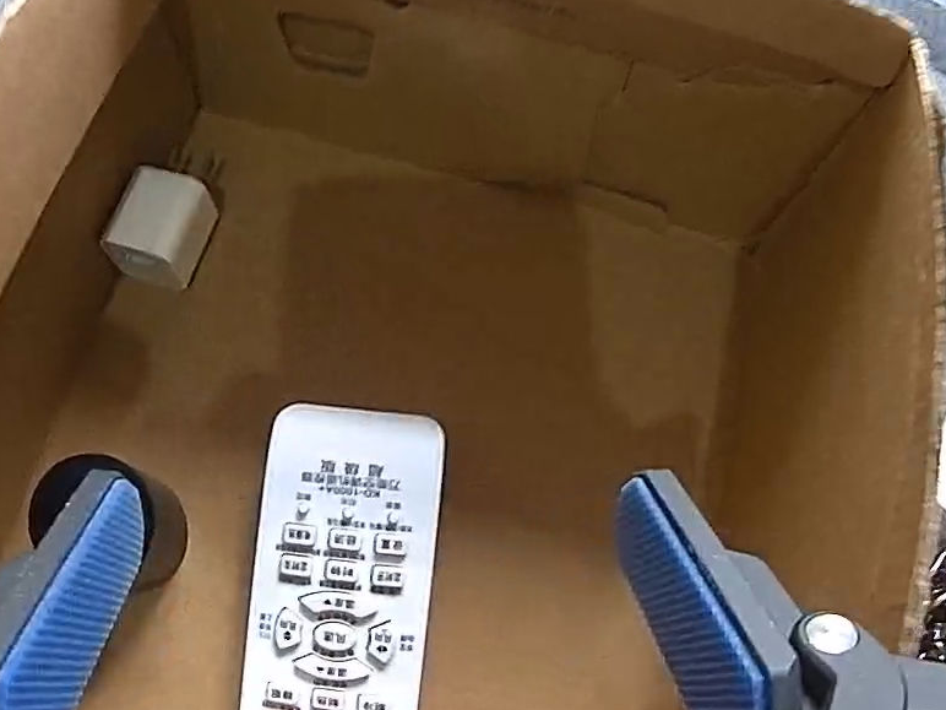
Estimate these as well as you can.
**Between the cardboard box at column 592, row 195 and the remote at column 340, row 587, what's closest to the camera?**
The remote is closest.

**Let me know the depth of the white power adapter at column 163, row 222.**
The white power adapter at column 163, row 222 sits about 9.0 inches away.

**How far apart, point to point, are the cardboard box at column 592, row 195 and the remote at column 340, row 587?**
Best guess: 5.9 inches.

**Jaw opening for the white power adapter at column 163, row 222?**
Approximately 1.2 inches.

